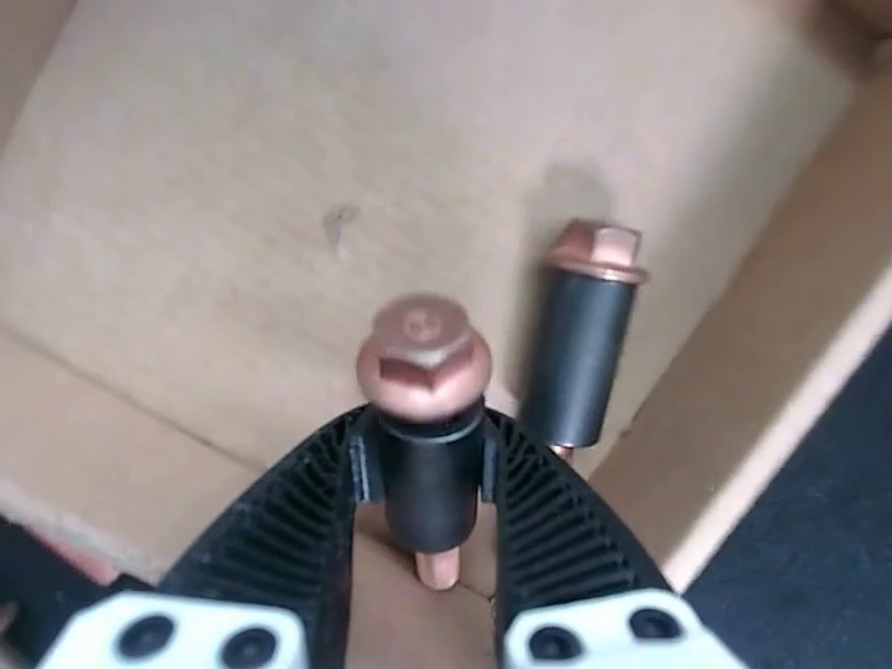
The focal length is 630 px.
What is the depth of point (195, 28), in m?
0.137
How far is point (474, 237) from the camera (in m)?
0.144
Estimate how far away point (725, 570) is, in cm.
15.1
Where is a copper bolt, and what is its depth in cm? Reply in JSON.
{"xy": [600, 250], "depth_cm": 13.1}
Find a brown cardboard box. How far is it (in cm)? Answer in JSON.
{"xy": [190, 145], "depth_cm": 14.1}
